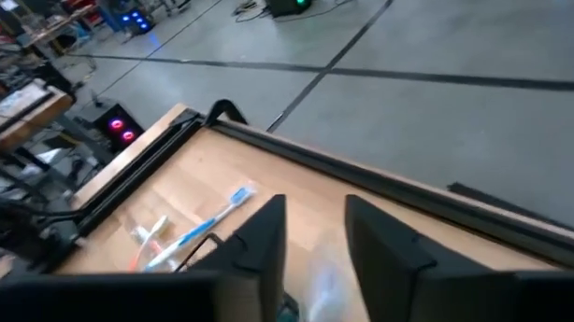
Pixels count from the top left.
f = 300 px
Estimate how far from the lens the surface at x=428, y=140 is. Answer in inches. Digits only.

56.7

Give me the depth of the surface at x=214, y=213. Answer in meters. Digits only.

0.461

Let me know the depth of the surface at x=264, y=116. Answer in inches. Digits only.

86.7

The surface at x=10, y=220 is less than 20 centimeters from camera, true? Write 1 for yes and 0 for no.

0

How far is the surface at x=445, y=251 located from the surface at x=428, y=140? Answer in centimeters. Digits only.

152.2

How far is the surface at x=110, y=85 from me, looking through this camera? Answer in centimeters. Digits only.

458.9

